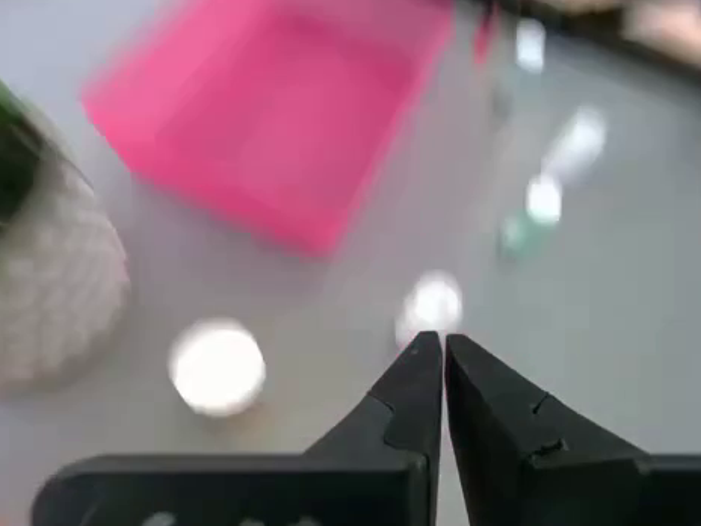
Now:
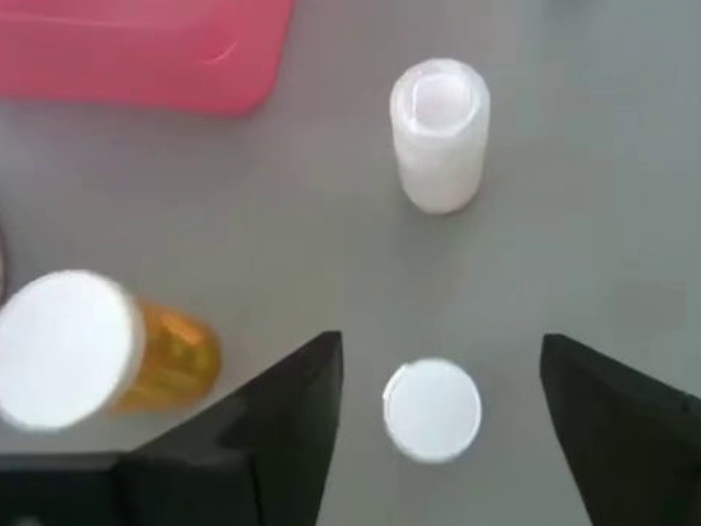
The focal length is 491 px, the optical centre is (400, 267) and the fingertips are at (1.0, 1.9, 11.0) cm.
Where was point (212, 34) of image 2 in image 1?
[314, 224]
